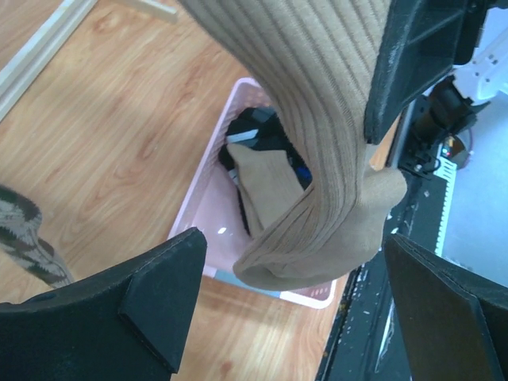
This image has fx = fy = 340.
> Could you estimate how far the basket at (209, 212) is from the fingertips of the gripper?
0.374 meters.
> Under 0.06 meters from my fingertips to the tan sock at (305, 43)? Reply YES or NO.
NO.
